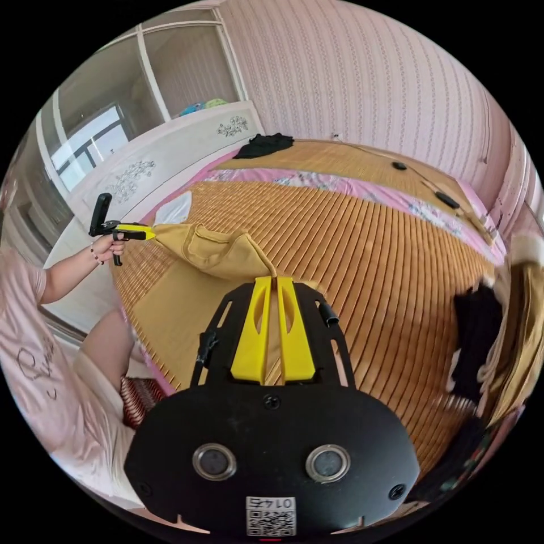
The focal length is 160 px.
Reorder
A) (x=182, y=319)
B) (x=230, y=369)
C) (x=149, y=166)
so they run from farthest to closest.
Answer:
(x=149, y=166), (x=182, y=319), (x=230, y=369)

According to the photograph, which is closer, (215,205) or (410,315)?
(410,315)

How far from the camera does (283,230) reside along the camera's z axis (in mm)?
477

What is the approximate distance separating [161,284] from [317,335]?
53.6cm

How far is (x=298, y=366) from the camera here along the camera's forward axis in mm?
60

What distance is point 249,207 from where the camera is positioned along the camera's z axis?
23.12 inches

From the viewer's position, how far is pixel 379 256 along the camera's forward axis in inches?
14.43

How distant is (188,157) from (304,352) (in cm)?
140.9

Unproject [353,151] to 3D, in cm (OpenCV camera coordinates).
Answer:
(59.2, -92.4, 86.0)

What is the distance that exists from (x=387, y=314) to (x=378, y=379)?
136 mm

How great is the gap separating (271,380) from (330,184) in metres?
0.732

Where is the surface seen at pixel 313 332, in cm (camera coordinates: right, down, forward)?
(2.0, 2.8, 7.4)

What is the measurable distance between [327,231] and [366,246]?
121 millimetres

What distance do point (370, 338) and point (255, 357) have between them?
0.983 feet

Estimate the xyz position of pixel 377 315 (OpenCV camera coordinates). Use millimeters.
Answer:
(221, 83, 288)

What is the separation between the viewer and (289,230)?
1.553 feet

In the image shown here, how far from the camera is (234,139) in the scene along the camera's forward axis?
1.094m

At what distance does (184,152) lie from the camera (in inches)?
33.43

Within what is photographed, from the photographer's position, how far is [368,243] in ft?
1.284

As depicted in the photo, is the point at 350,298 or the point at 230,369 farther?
the point at 350,298

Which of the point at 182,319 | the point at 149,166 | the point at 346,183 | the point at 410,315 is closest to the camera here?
the point at 410,315

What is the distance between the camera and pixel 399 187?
0.535 m

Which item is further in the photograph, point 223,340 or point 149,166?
point 149,166
